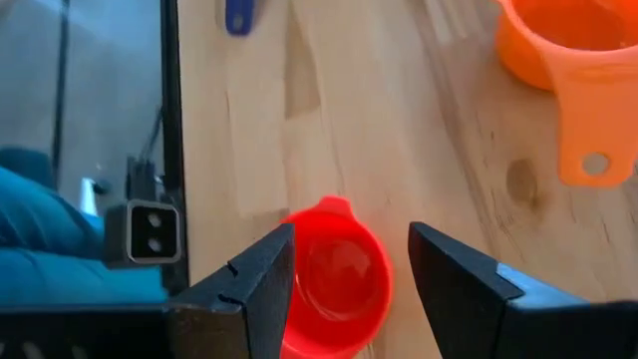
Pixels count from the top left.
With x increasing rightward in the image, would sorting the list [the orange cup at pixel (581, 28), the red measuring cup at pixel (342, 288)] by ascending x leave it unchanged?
No

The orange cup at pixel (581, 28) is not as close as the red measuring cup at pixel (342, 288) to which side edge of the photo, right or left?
Left

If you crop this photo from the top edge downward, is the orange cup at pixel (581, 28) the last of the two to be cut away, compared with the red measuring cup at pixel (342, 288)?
No

